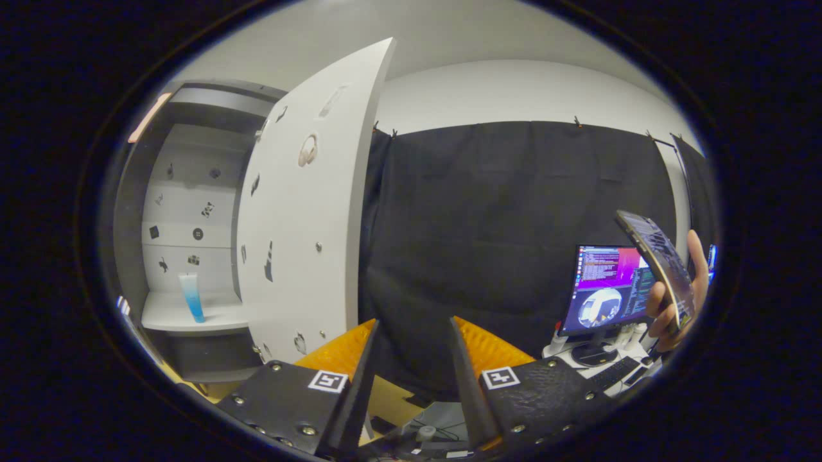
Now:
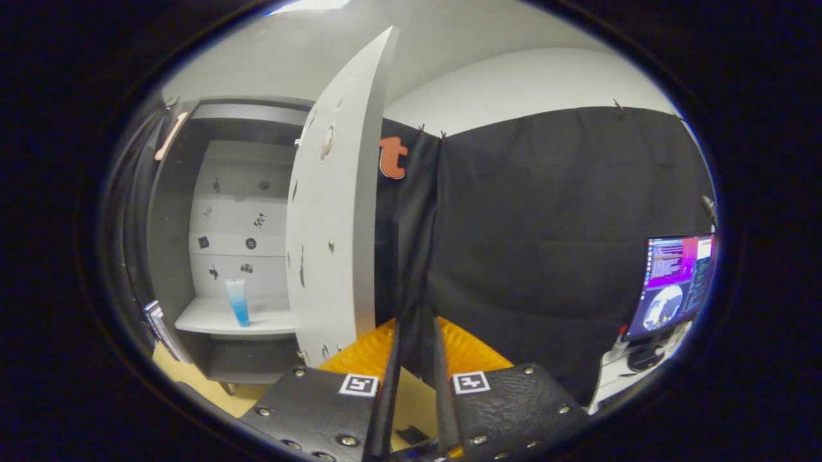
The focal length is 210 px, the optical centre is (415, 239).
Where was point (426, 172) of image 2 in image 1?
[373, 169]
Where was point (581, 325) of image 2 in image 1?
[518, 319]
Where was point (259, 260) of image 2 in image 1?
[205, 251]
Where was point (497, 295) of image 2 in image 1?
[434, 290]
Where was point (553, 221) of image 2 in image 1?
[490, 223]
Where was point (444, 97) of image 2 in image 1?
[403, 95]
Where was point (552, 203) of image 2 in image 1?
[491, 207]
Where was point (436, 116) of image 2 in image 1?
[390, 115]
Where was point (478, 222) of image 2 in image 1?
[417, 221]
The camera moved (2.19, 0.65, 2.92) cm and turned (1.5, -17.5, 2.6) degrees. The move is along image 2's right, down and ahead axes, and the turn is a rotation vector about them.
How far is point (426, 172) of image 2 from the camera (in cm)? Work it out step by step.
Same point in image 1: (373, 169)
Lens distortion: too large to triangulate
Estimated depth ≈ 116.5 cm
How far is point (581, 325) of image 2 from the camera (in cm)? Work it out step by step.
Same point in image 1: (518, 319)
Lens distortion: too large to triangulate
Estimated depth ≈ 53.4 cm
